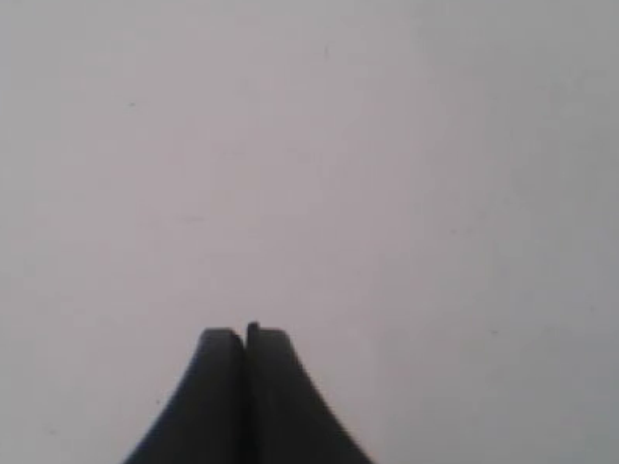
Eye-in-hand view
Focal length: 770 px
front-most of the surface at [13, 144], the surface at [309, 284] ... the surface at [309, 284]
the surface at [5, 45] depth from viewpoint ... 33.2 cm
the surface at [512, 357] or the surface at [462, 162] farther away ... the surface at [462, 162]
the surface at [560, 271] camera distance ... 25.8 cm
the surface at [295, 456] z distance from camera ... 8.3 cm
